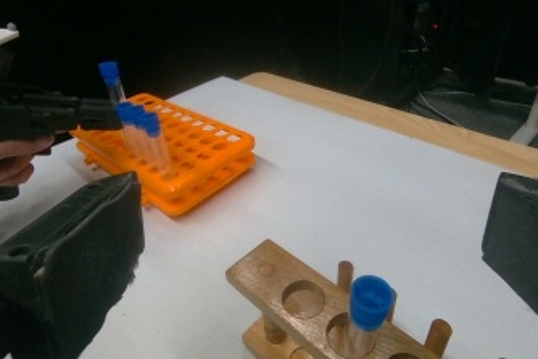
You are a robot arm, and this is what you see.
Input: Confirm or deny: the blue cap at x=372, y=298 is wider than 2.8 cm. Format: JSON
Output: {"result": false}
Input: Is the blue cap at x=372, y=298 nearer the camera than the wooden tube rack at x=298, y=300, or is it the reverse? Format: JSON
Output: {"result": "blue cap"}
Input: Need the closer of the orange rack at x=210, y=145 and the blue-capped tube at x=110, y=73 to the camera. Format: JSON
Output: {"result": "blue-capped tube"}
